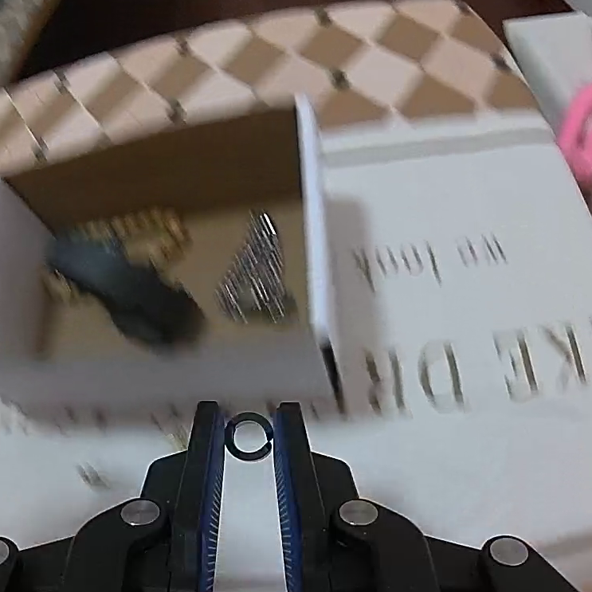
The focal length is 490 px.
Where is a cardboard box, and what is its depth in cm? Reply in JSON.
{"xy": [5, 330], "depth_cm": 24.7}
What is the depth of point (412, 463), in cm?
19.5
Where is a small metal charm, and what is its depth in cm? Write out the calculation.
Pixel: (252, 287)
Endpoints: (223, 278), (284, 263)
Apparent size = sqrt((284 - 223)^2 + (278 - 263)^2) = 63 px
True size: about 3.3 cm
Distance = focal length * true size / apparent size = 490 * 3.3 / 63 = 25.7 cm
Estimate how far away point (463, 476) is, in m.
0.19
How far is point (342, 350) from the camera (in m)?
0.23
